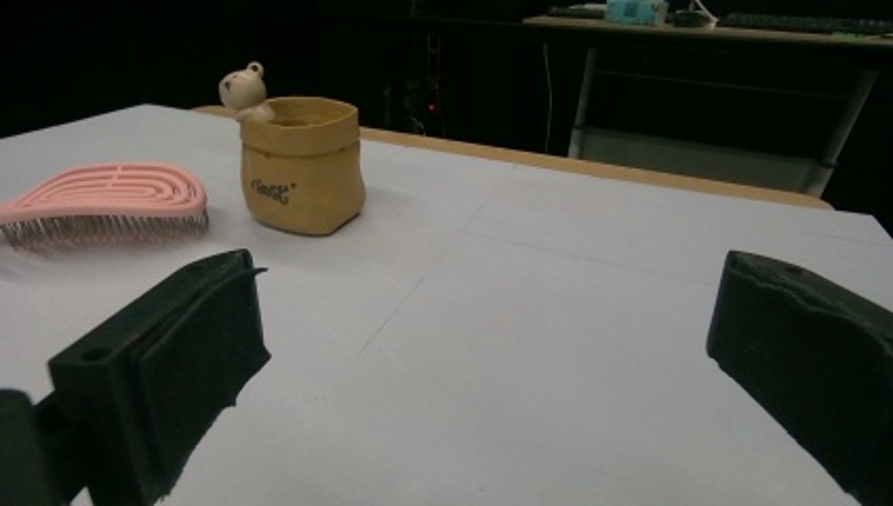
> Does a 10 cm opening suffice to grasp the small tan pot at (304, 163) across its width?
yes
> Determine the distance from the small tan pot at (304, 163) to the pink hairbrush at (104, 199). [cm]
12.9 cm
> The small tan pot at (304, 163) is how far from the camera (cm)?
28.4 cm
